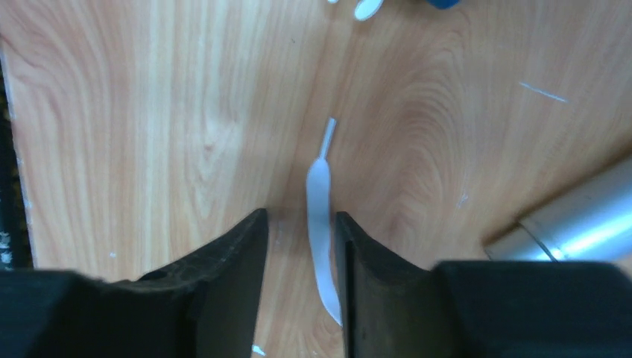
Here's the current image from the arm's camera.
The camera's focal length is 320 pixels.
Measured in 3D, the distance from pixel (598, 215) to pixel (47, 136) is 230 mm.
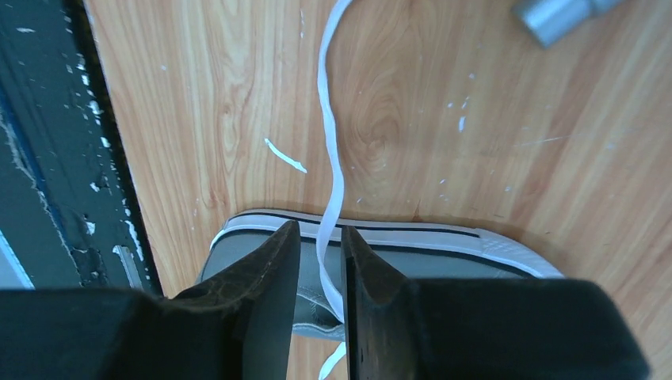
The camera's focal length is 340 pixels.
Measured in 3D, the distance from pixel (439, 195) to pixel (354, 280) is 147 mm.
